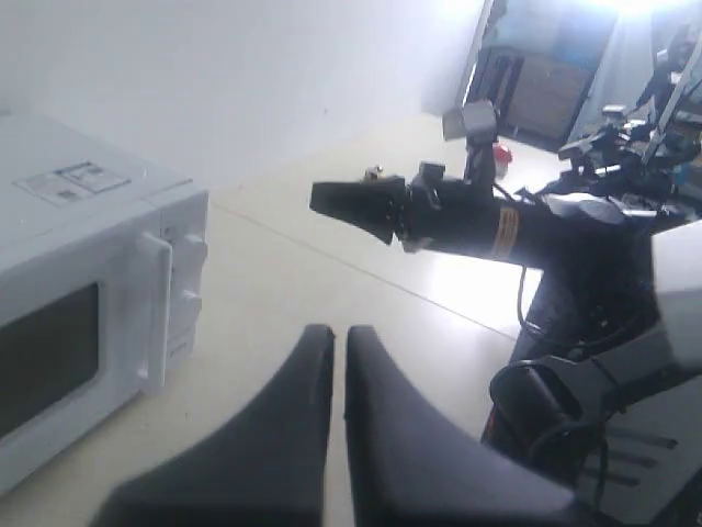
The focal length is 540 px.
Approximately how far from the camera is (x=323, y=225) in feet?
3.874

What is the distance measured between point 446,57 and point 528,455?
1.721 metres

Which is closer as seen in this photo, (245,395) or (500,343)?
(245,395)

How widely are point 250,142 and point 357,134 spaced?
22.34 inches

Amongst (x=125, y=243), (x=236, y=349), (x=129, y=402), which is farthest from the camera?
(x=236, y=349)

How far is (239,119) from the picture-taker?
105.2cm

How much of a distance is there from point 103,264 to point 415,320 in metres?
0.582

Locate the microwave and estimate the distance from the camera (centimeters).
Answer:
(77, 273), 47.8 centimeters

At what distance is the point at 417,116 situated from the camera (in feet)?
6.565

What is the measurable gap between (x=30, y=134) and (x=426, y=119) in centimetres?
164.0

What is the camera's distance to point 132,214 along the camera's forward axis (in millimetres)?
512

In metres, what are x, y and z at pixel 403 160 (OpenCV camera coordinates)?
(0.163, -0.237, 1.629)

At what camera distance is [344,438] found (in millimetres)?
694

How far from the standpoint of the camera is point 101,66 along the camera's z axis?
730 millimetres

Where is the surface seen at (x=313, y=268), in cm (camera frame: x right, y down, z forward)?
(-6.8, 5.6, 102.4)

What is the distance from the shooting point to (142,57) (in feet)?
2.564

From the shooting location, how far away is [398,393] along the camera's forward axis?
0.284 feet

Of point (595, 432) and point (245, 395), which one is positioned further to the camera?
point (245, 395)
